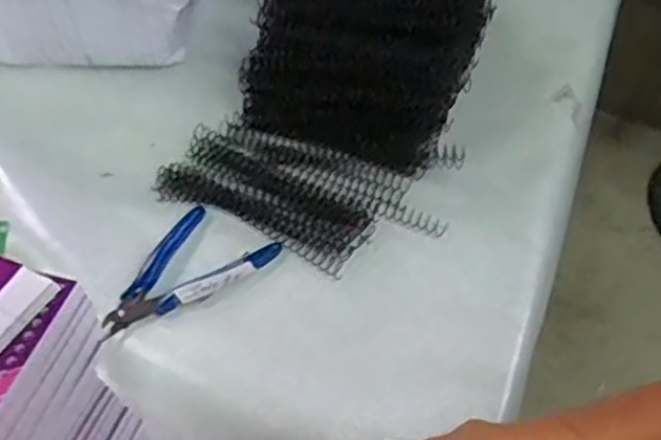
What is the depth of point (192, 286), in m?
0.473
